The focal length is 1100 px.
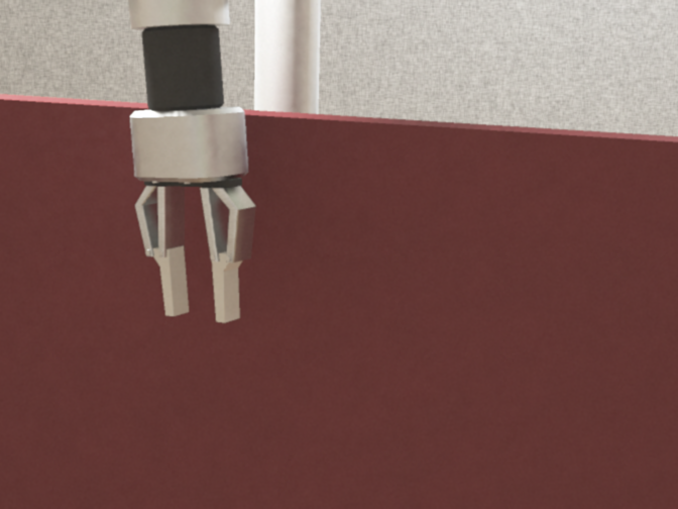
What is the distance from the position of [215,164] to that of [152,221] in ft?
0.33

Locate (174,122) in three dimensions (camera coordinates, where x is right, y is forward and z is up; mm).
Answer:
(-121, 811, 97)

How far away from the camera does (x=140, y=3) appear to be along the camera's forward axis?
80.1cm

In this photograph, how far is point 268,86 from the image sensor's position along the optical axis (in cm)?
125.8

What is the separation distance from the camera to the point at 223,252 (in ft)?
2.74

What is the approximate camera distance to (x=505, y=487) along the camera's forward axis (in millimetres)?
945

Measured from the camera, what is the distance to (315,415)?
3.192ft

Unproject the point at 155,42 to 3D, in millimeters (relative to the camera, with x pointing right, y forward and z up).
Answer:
(-134, 810, 155)

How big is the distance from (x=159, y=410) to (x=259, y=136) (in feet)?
0.93

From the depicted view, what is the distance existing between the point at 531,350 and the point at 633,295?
0.10 meters

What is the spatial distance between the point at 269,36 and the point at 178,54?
456 mm

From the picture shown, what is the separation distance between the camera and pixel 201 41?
81.1cm

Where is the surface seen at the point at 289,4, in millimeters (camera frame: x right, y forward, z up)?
(-56, 1240, 281)

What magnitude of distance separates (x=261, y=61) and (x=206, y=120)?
476 millimetres

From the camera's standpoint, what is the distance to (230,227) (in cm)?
82.0

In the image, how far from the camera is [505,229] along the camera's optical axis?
87.4 cm

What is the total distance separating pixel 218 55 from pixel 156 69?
0.158 feet

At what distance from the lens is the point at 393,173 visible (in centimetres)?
88.4
